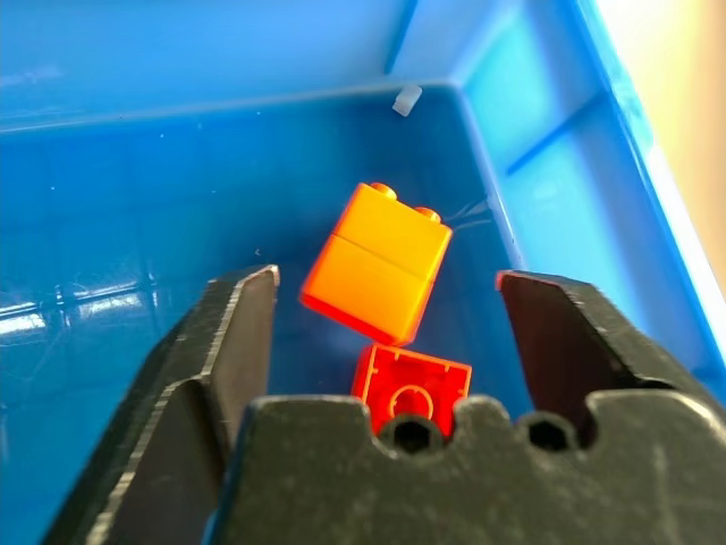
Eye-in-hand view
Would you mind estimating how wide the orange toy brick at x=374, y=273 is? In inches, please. The estimated width of the orange toy brick at x=374, y=273 is 1.3 inches.
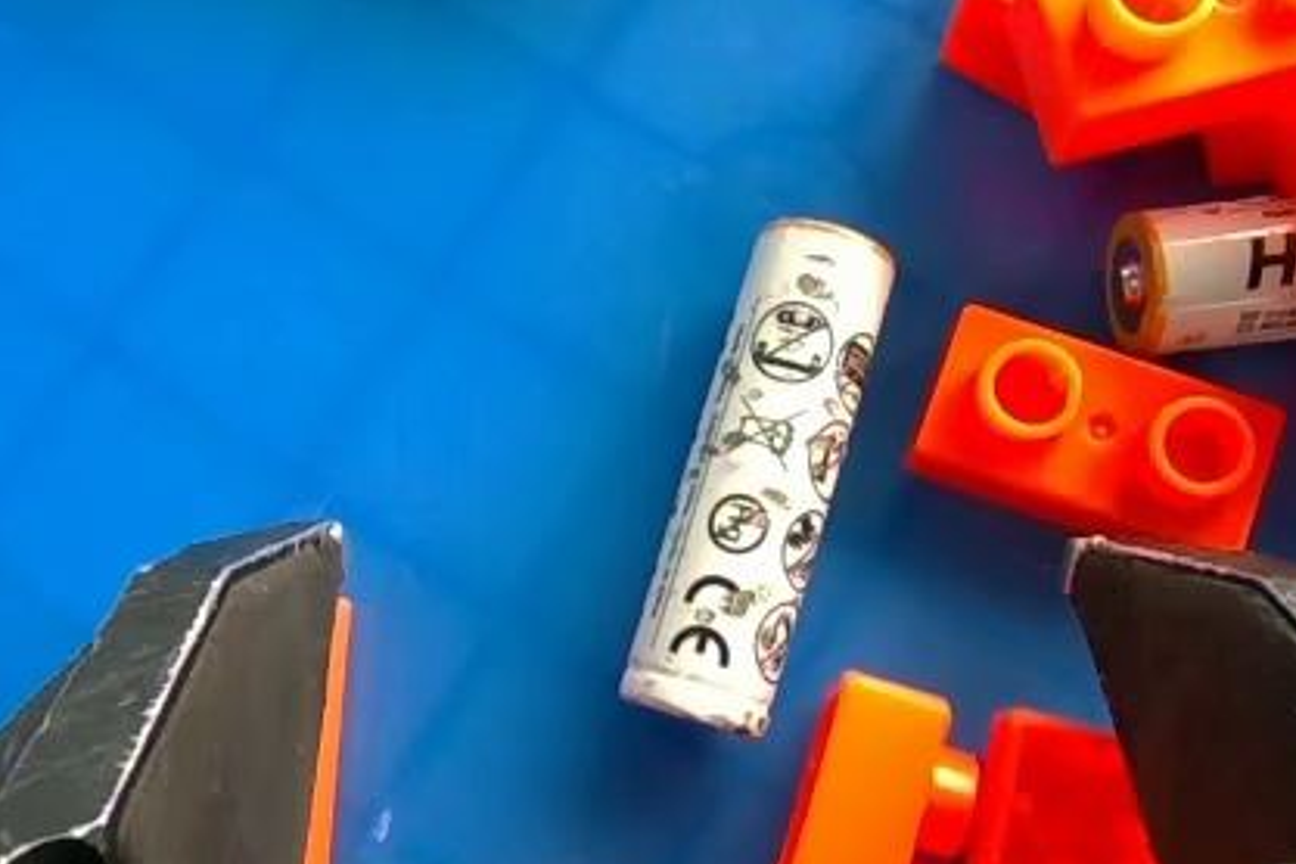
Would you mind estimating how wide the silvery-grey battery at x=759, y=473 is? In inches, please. The estimated width of the silvery-grey battery at x=759, y=473 is 0.5 inches.
